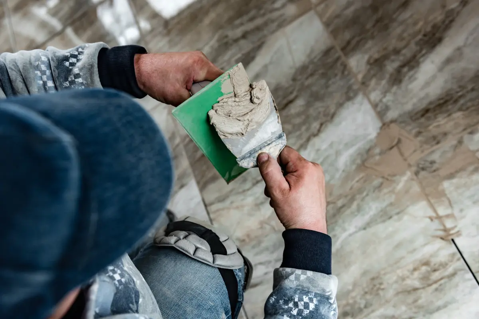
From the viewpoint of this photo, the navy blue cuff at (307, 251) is 63 centimeters away.
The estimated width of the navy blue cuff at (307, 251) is 9 centimeters.
